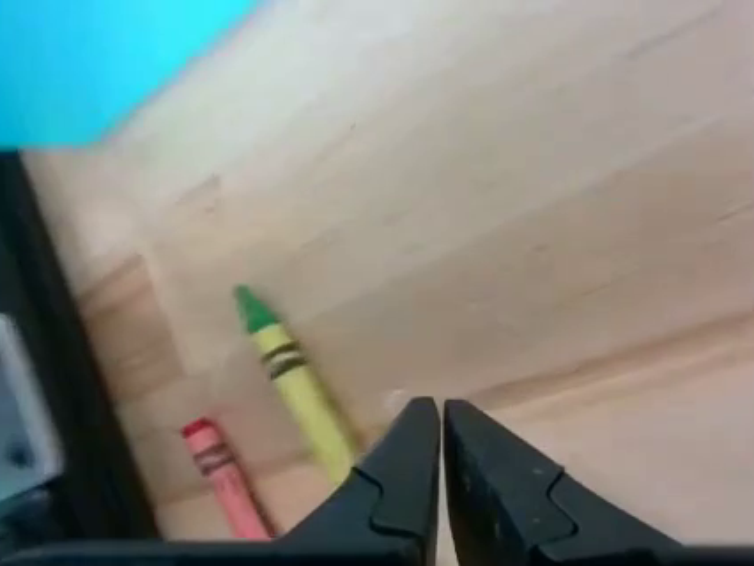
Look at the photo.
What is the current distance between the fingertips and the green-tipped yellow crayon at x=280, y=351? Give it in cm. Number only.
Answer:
5.1
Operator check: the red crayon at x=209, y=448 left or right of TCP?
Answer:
left
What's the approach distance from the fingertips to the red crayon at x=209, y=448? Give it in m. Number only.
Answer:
0.040
